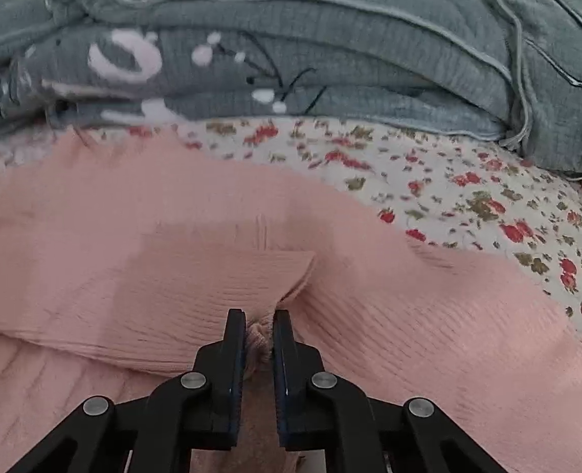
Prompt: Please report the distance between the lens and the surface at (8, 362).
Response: 10.4 cm

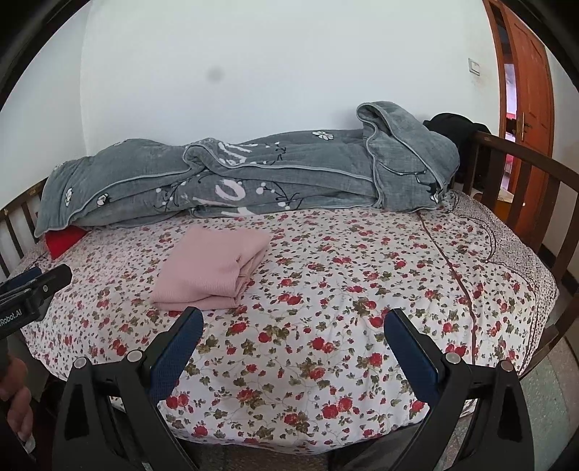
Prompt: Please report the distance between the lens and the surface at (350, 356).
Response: 27.4 cm

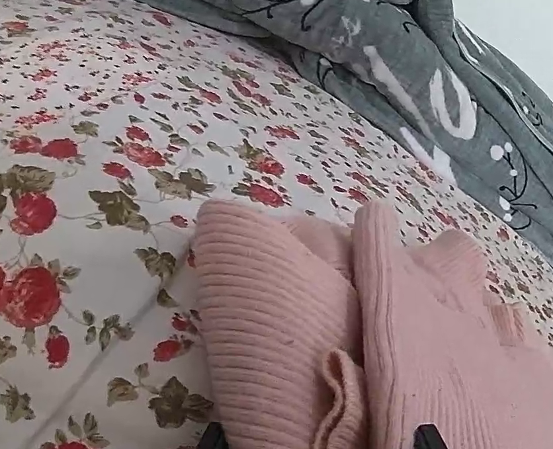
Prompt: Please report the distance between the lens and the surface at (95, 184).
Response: 15.9 cm

